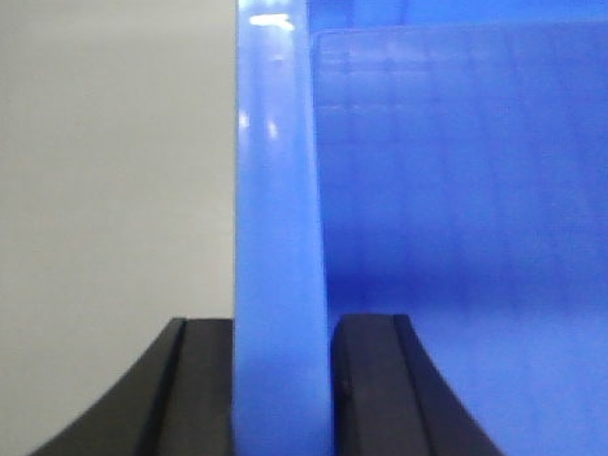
Need depth of the spot at pixel (x=260, y=400) from the camera. (Unit: centimeters)
Answer:
9.8 cm.
If I'm looking through this camera, how far away is the spot at pixel (x=578, y=321) in centimeters?
Answer:
28.1 cm.
In three-dimensional space, how far apart are the spot at pixel (x=556, y=346) and the spot at pixel (x=260, y=400) in centimeters?
Answer:
21.0 cm.
What is the depth value of the spot at pixel (x=578, y=302) in centimeters?
Answer:
28.5 cm.
What's the z-distance of the spot at pixel (x=576, y=382) from the camera in centimeters?
Answer:
27.1 cm.
